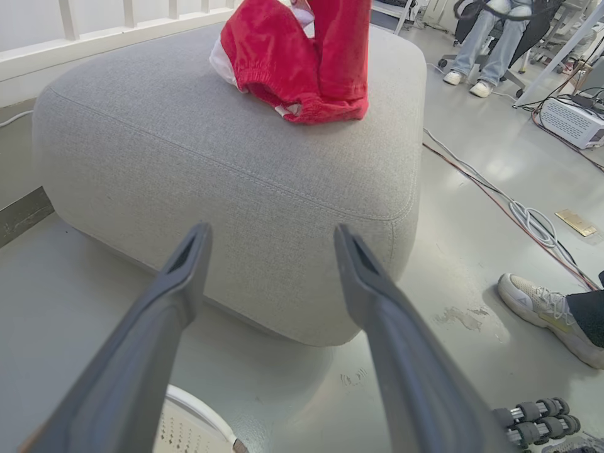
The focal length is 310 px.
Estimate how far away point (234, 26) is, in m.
0.343
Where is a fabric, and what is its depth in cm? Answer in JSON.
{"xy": [165, 153], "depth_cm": 35.0}
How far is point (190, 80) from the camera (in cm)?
40.6
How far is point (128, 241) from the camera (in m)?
0.440
